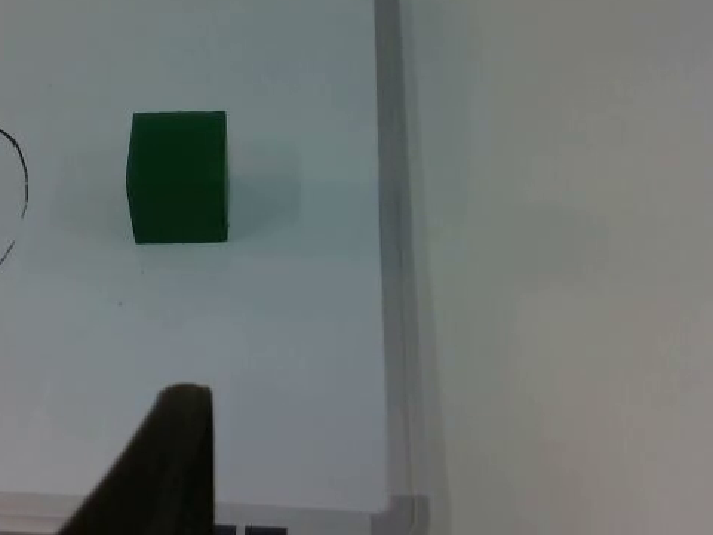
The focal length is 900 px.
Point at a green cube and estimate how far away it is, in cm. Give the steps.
Position in the image: (175, 175)
Edge pixels: (175, 113), (178, 242)
Size in the image = sqrt((178 - 175)^2 + (242 - 113)^2) = 129 px
True size ≈ 6.6 cm
Depth = focal length * true size / size in the image = 900 * 6.6 / 129 = 46.0 cm
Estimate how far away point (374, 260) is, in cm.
46.0
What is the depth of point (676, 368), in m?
0.416
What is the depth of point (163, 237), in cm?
46.7
